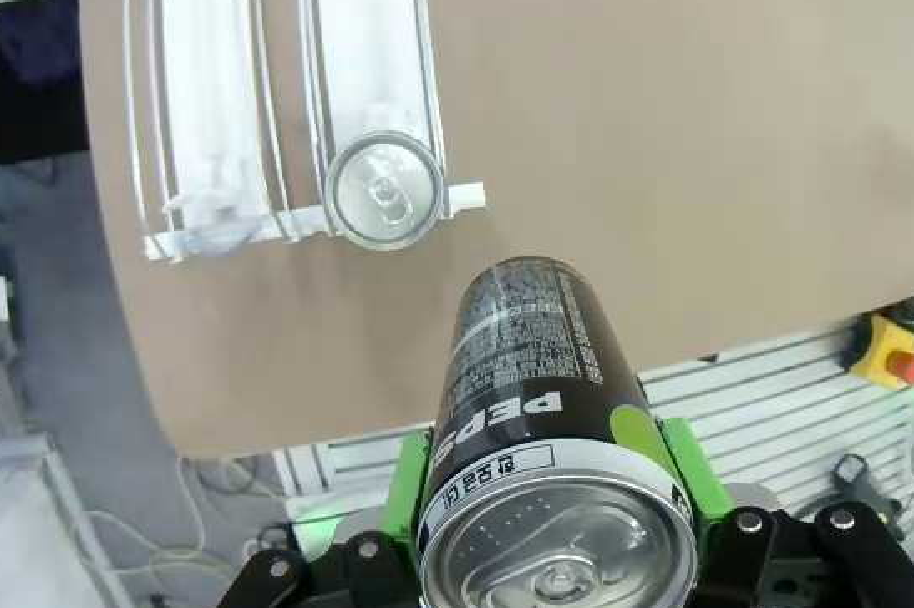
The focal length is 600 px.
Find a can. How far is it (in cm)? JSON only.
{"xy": [558, 545], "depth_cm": 10.4}
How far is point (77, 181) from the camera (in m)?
1.101
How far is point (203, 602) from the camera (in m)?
1.364
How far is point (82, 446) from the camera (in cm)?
121.3
